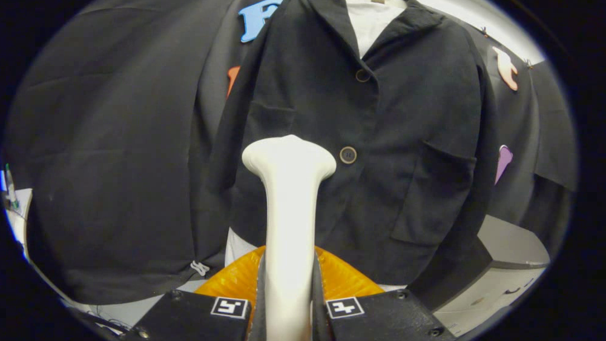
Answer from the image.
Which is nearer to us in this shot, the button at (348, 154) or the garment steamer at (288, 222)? garment steamer
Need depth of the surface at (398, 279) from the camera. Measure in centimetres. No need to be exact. 23
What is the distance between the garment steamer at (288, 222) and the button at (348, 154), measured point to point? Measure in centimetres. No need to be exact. 15
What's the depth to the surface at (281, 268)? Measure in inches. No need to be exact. 4
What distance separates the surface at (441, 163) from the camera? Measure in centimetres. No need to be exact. 21
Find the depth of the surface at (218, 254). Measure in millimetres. 1214
